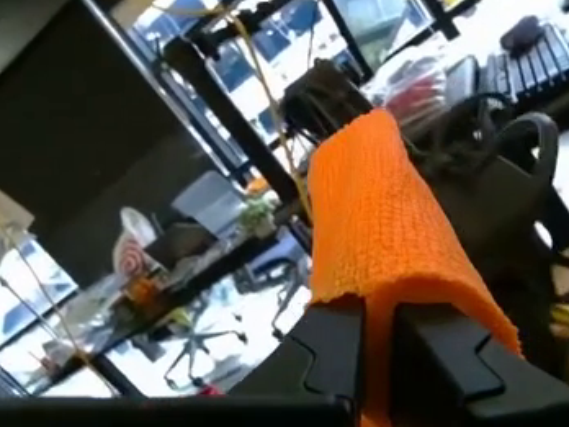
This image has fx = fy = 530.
How do the surface at x=208, y=54 and the surface at x=53, y=79 compare, which is closer to the camera? Answer: The surface at x=208, y=54
How do the surface at x=504, y=251 and the surface at x=110, y=169 compare, which is closer to the camera? Answer: The surface at x=504, y=251
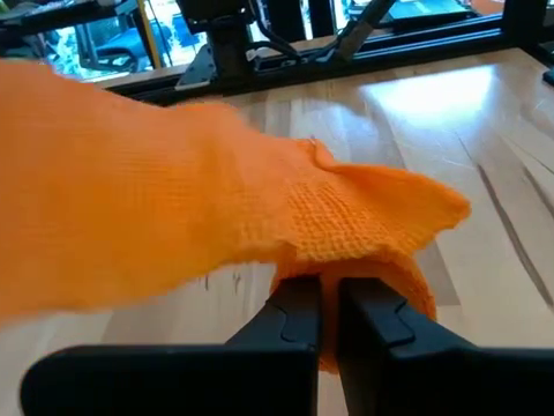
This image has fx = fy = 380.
How do the surface at x=456, y=180 and the surface at x=294, y=255 compare, which is closer to the camera? Answer: The surface at x=294, y=255
How do the surface at x=484, y=208 and the surface at x=332, y=123 compare, which is closer to the camera? Answer: The surface at x=484, y=208
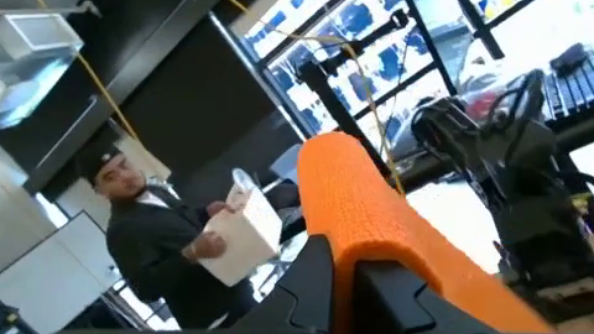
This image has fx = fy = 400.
How do the surface at x=74, y=167 and the surface at x=171, y=68 compare, which is closer to the camera? Answer: The surface at x=171, y=68
How do the surface at x=90, y=25 and the surface at x=282, y=189 compare, which is closer to the camera? Answer: The surface at x=282, y=189
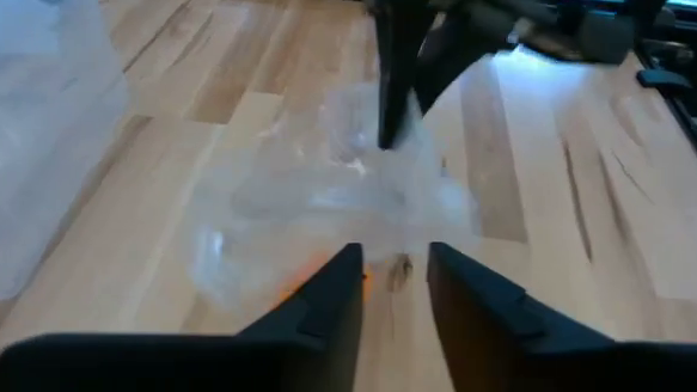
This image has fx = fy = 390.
How do the surface at x=665, y=207 and the surface at x=29, y=282 compare, which is closer to the camera? Answer: The surface at x=29, y=282
How do the surface at x=551, y=262 and the surface at x=668, y=165 compare, which is closer to the camera? Answer: The surface at x=551, y=262
